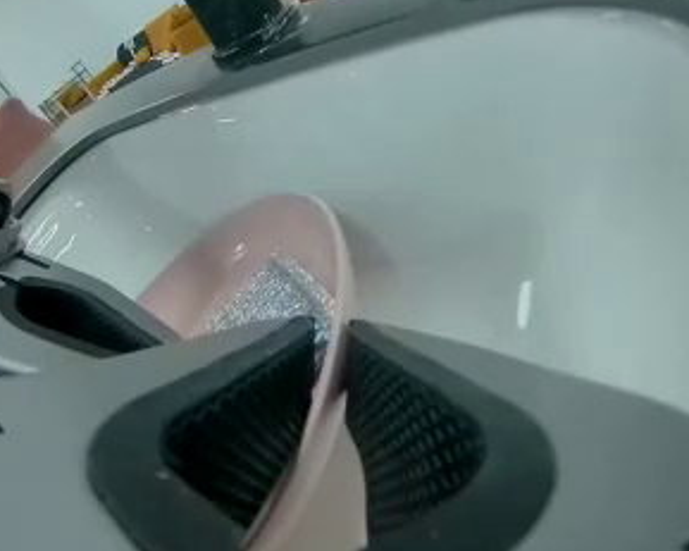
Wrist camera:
Where along the depth axis is the spot at pixel [27, 89], counting from the camera? Roughly is fine. Reply in plain English.
It's roughly 286 cm from the lens.
Straight-line distance, the spot at pixel [20, 70] to the spot at pixel [442, 156]? Roughly is fine. Reply in plain English.
Roughly 491 cm.
closer one? the spot at pixel [609, 67] / the spot at pixel [442, 156]
Reply in plain English.
The spot at pixel [609, 67] is nearer.
Which one is deeper in the image, the spot at pixel [439, 158] or the spot at pixel [46, 96]? Reply in plain English.
The spot at pixel [46, 96] is further.
Between the spot at pixel [210, 141] and the spot at pixel [20, 70], which is at greater depth? Reply in plain English.
The farther one is the spot at pixel [20, 70].
